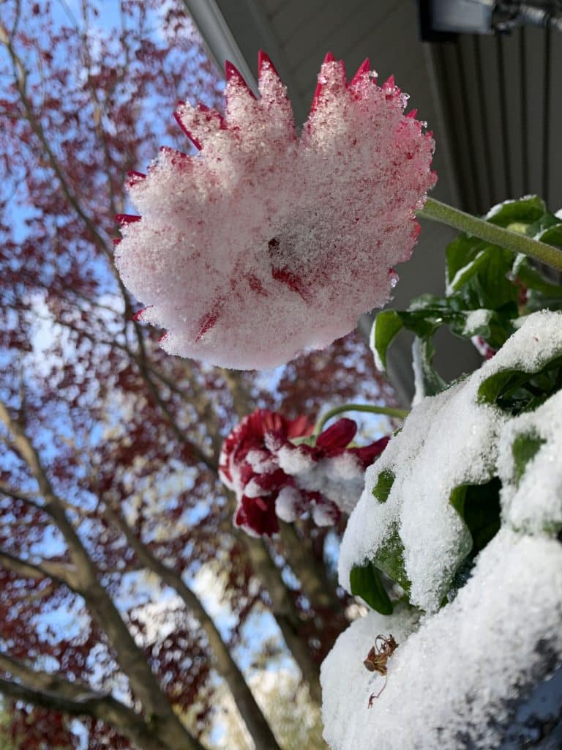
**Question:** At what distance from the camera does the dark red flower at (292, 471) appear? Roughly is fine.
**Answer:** 40 centimeters

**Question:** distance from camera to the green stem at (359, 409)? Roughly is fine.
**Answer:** 42 centimeters

